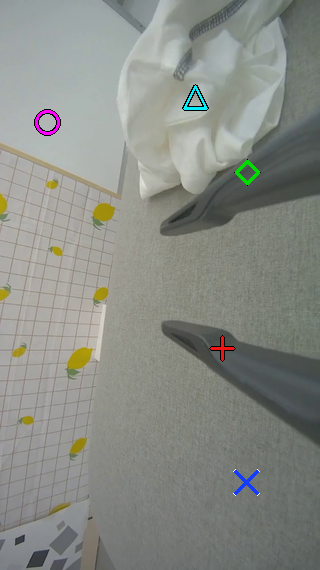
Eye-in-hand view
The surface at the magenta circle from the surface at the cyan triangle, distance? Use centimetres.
~106.9 cm.
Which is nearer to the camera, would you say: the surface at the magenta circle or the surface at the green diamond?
The surface at the green diamond.
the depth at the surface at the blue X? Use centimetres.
~14.5 cm.
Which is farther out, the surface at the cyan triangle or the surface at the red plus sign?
The surface at the cyan triangle.
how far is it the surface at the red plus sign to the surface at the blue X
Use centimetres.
~13.8 cm.
